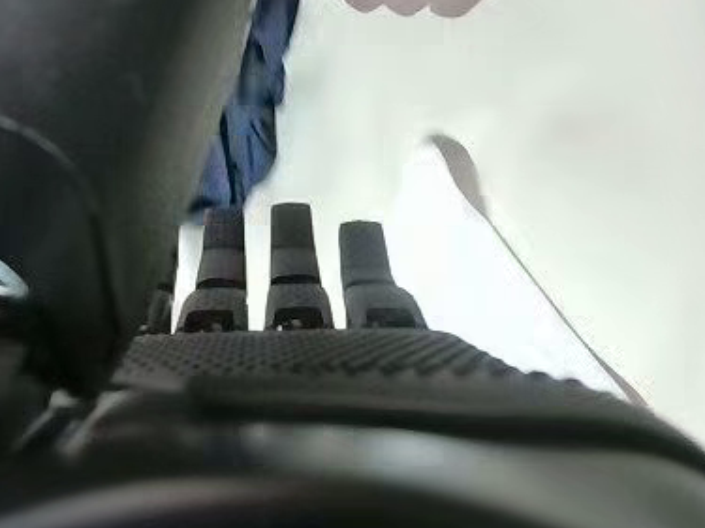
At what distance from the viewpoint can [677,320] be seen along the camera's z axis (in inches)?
11.21

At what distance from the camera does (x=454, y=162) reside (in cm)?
32.4

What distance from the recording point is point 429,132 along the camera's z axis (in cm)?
33.1

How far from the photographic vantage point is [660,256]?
0.946 feet

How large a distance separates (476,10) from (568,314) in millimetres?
164

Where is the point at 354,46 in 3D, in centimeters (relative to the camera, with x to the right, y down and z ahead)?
(0.2, -13.5, 35.0)

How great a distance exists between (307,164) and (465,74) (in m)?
0.12

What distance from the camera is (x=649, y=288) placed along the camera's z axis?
0.948ft

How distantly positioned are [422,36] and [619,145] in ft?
0.38

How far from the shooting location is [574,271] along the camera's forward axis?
301 millimetres

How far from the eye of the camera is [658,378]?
0.942ft

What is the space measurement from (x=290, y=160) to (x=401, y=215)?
0.10m

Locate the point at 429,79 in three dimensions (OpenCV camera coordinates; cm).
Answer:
(4.3, -10.4, 33.1)

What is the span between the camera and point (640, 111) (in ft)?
0.97

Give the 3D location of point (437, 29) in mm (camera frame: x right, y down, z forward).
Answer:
(47, -133, 328)

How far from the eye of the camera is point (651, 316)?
28.9cm

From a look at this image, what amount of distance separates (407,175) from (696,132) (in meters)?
0.13

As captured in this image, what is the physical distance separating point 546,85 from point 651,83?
0.04 m
